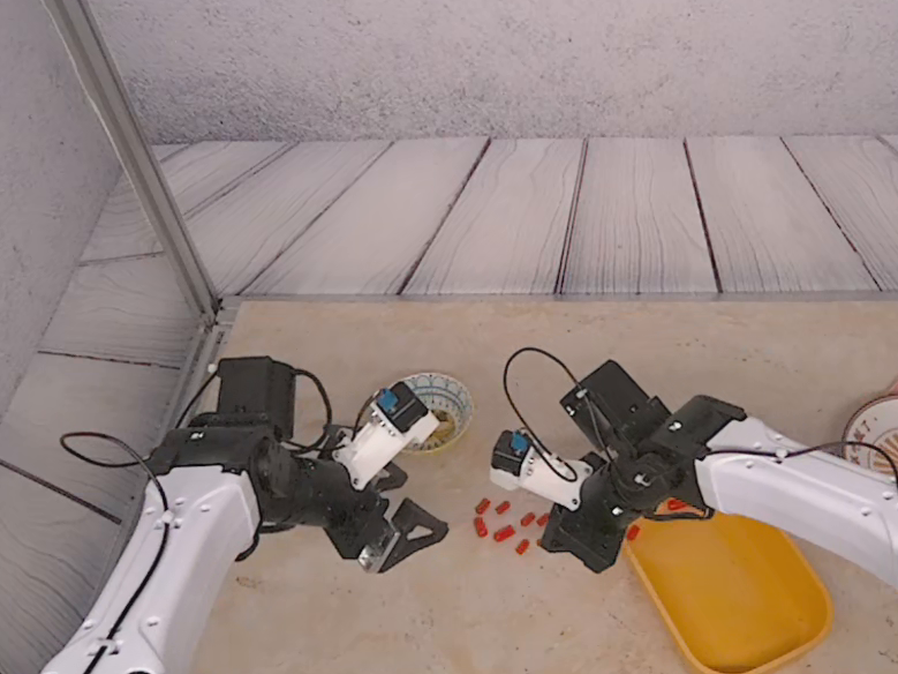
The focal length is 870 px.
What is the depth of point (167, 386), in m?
1.20
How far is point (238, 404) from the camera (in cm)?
68.0
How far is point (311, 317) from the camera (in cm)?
123.2
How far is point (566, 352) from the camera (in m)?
1.19
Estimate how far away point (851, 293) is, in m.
1.27
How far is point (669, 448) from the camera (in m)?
0.66
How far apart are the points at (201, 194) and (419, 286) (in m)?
0.31
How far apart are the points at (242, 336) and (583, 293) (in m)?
0.48
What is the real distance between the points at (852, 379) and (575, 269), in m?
0.41
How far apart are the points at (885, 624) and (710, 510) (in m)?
0.39
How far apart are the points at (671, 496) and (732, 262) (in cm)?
62.9
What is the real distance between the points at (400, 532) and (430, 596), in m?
0.24
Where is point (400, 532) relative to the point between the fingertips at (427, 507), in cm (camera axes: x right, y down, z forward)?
-0.6, 0.5, -9.7
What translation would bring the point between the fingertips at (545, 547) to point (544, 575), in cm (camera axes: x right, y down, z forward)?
-0.4, 4.9, 8.7
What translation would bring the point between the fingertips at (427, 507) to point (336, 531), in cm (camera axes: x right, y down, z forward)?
-6.6, 0.8, -7.9
